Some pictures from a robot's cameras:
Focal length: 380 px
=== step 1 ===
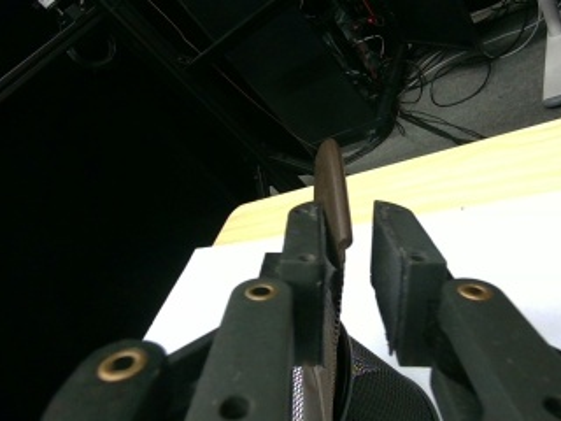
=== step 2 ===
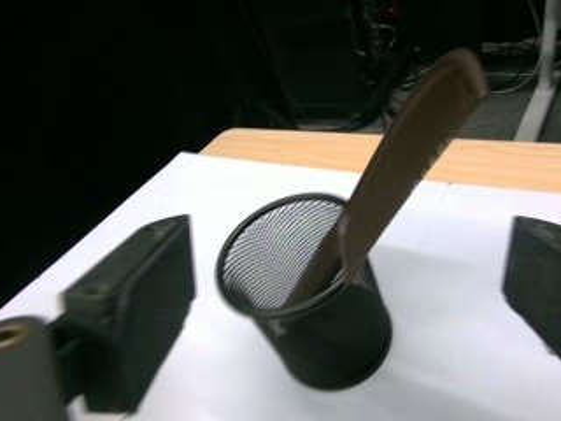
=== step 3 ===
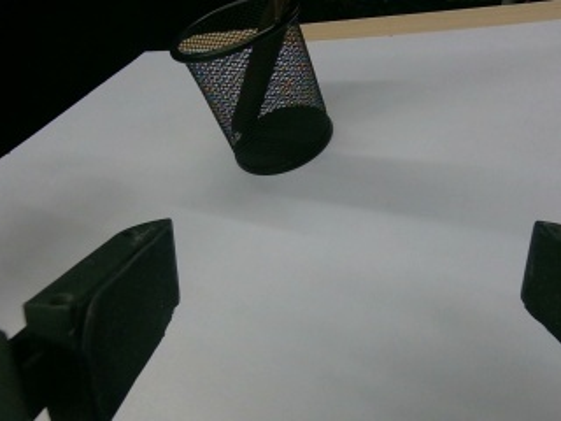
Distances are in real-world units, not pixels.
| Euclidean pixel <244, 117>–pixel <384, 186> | 0.10 m |
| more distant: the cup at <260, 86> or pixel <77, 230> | pixel <77, 230> |
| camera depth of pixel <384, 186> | 0.24 m |
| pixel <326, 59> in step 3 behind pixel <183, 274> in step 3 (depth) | 0.14 m |
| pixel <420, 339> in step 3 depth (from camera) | 0.17 m |
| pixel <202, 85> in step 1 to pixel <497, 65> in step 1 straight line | 1.11 m |
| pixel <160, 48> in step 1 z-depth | 1.24 m |
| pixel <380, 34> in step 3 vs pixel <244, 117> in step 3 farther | pixel <380, 34> in step 3 |
